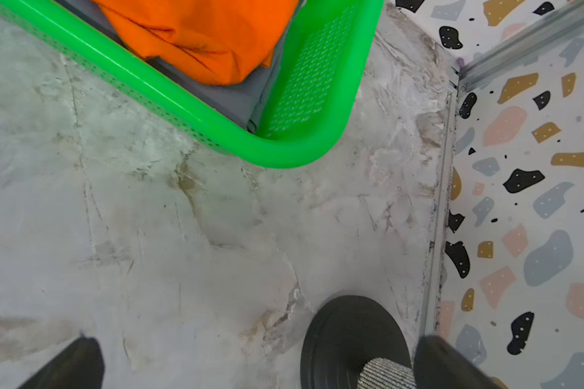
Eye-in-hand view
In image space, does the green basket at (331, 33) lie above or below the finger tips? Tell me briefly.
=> In the picture, the green basket at (331, 33) is above the finger tips.
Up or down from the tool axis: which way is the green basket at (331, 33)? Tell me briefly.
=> Move the gripper up.
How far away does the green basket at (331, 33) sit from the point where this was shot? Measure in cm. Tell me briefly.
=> Maybe 31.9 centimeters.
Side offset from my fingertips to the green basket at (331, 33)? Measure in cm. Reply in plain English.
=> 6.5 centimeters right to line up with the green basket at (331, 33).
